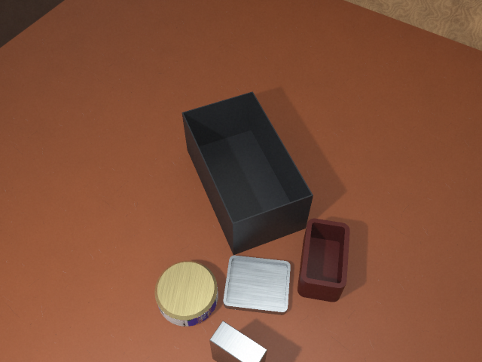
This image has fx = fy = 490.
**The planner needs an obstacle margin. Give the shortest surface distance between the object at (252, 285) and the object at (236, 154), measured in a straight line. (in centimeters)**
0.6cm.

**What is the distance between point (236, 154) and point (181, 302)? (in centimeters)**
28.2cm.

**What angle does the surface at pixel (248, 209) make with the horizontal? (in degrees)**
0 degrees.

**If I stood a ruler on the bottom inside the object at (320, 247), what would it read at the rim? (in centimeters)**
4.5cm.

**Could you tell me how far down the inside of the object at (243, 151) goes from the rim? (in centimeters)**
9.3cm.

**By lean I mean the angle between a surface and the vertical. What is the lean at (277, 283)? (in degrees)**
90 degrees.

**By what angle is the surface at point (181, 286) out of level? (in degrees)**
0 degrees.

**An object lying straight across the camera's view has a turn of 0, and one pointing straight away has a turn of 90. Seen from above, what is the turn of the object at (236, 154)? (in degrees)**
68 degrees.

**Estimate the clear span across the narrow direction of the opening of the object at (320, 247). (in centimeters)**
4.7cm.

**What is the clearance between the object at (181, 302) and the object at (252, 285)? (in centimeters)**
0.8cm.

